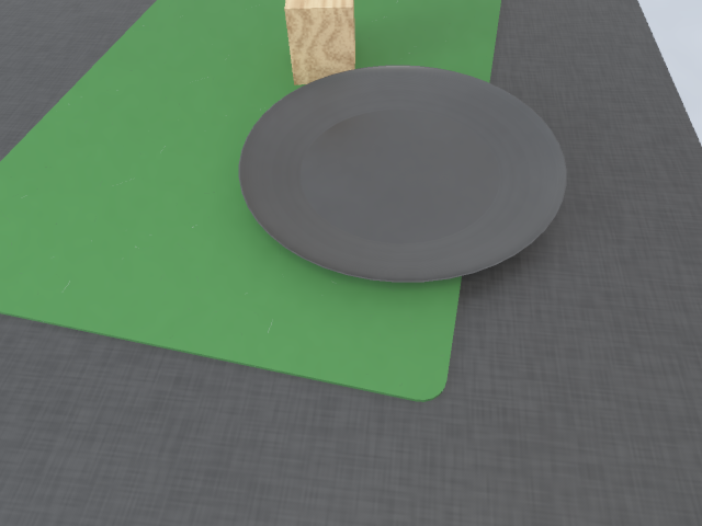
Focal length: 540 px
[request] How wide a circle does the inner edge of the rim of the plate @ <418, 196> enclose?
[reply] 10.3 inches
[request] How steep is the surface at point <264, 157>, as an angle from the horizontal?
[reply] 18 degrees
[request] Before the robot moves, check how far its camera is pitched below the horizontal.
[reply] 51 degrees
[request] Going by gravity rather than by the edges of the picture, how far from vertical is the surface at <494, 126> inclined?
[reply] 75 degrees
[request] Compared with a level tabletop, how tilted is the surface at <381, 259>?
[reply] 16 degrees
